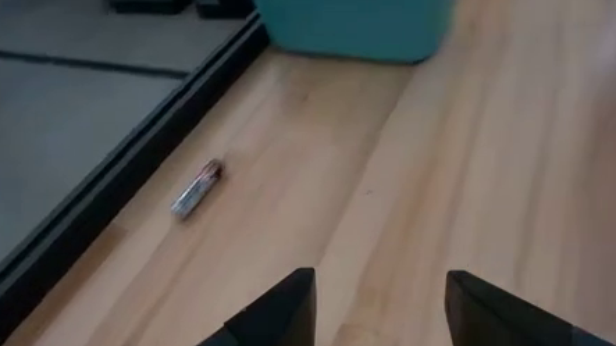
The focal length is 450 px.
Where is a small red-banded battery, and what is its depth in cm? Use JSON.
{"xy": [193, 193], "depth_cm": 25.9}
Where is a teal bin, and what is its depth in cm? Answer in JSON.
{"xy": [365, 10], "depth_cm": 30.1}
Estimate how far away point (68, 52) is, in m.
2.359
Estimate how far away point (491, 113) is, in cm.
28.1
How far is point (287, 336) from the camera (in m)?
0.073
